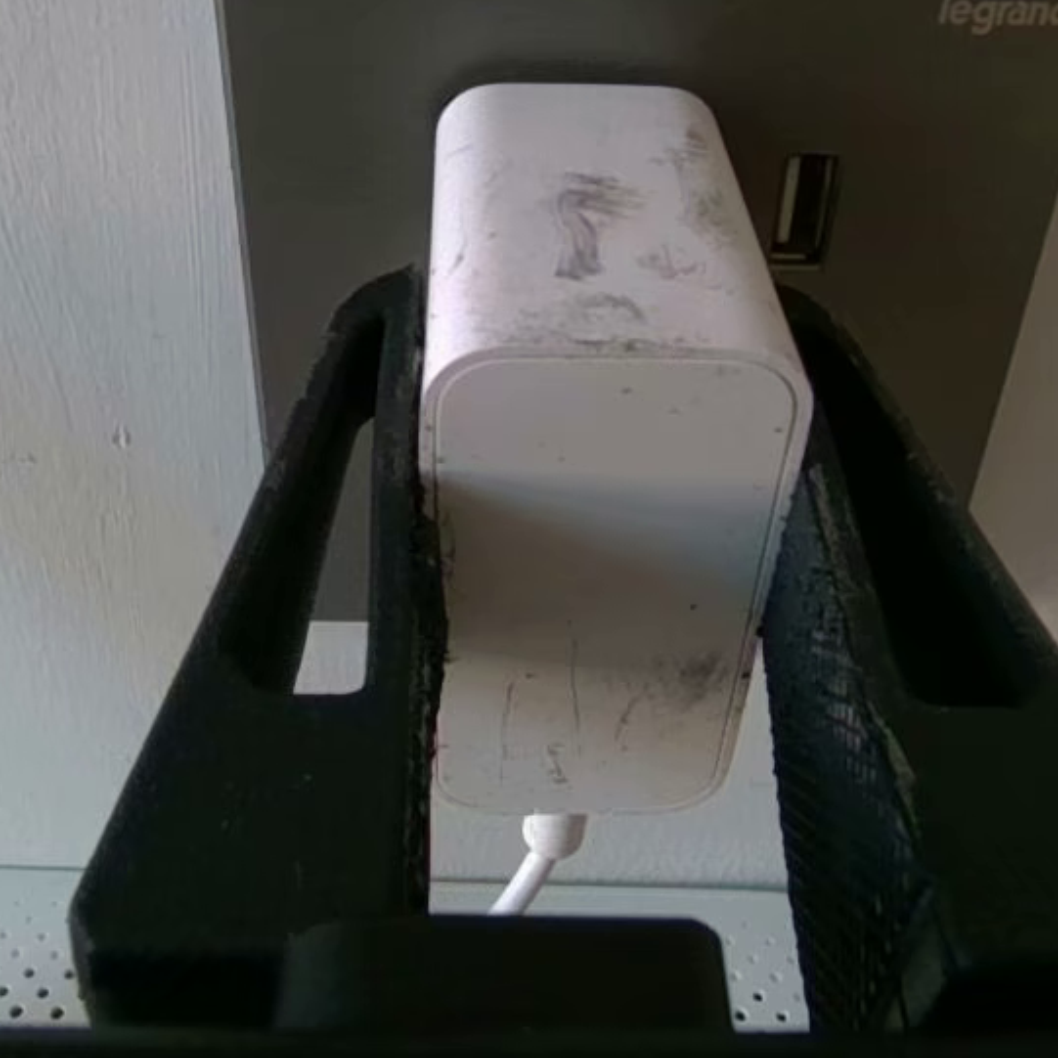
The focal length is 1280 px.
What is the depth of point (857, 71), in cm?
13.0
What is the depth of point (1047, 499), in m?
0.166
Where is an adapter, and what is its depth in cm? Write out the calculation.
Location: (613, 435)
Opposite edges: (419, 450), (804, 450)
Size in the image = 804 − 419 = 385 px
Actual size ≈ 2.9 cm
Distance from the camera = focal length × actual size ÷ size in the image = 1280 × 2.9 ÷ 385 = 9.6 cm
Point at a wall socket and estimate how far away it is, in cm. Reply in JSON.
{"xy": [902, 83], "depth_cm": 13.1}
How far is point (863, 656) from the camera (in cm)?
8.2
